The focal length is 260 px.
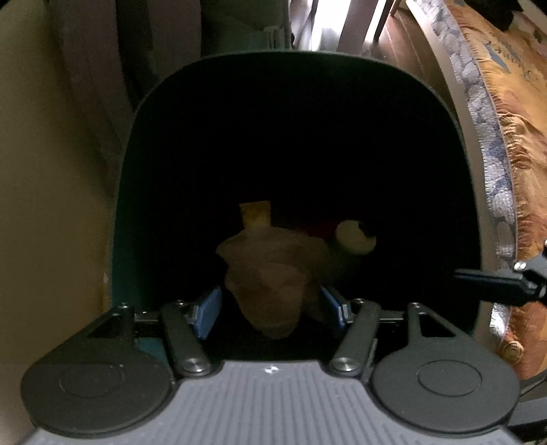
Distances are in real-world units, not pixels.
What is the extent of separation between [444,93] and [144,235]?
134.6 cm

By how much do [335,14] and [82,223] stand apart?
4.866 ft

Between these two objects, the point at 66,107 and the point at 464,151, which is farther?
the point at 66,107

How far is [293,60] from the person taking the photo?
0.150m

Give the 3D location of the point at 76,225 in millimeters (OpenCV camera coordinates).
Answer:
(-316, -5, 332)

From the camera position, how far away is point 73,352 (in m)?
0.051

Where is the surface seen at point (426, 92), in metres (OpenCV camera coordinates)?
(0.111, -0.096, 0.139)

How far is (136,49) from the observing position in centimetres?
20.5

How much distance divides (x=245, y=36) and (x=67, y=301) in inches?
18.02

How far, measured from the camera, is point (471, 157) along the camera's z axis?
64.4 cm

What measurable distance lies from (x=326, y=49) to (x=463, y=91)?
2.077 ft

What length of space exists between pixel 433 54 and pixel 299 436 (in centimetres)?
156.0

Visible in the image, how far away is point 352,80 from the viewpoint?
159mm

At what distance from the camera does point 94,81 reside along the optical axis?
7.99 inches

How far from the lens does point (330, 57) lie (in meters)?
0.145

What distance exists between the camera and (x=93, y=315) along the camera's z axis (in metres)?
0.374

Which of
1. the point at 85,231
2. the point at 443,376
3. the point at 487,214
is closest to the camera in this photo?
the point at 443,376

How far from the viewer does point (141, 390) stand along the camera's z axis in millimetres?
45

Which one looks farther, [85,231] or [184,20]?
[85,231]

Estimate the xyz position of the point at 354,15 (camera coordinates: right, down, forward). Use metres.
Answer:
(0.187, -0.469, 0.399)

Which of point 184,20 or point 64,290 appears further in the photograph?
point 64,290

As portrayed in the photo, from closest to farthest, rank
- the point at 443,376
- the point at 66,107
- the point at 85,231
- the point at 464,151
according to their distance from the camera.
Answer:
1. the point at 443,376
2. the point at 464,151
3. the point at 66,107
4. the point at 85,231

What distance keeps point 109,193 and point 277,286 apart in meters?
0.364
